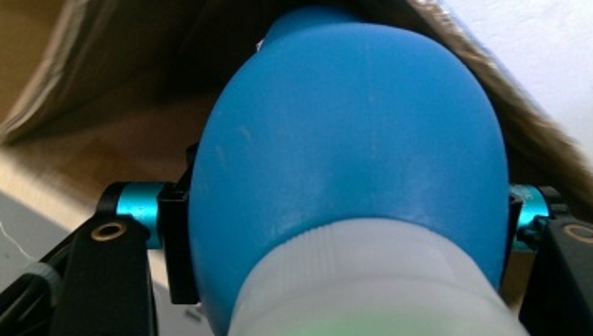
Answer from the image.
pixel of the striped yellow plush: No striped yellow plush visible
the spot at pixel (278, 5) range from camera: 22.6 cm
